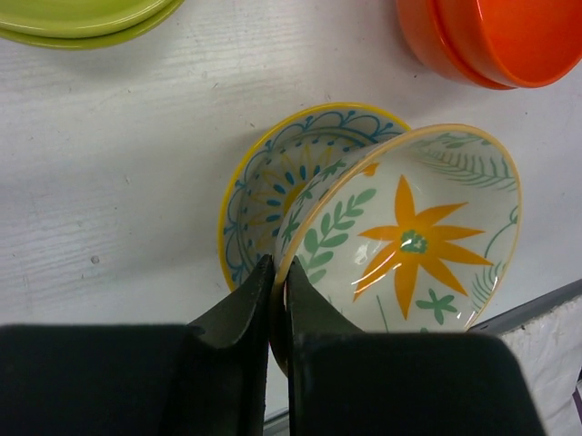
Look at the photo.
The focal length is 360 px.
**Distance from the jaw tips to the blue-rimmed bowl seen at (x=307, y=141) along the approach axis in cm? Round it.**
8 centimeters more.

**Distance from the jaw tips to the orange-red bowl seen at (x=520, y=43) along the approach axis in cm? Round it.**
12 centimeters more.

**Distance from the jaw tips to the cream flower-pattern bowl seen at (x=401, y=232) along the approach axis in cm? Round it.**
4 centimeters more.

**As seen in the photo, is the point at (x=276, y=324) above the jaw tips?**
No.

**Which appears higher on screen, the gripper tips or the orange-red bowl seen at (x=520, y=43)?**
In the photo, the orange-red bowl seen at (x=520, y=43) appears higher than the gripper tips.

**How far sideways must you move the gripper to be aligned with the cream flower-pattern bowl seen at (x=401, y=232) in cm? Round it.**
Approximately 6 centimeters to the right.

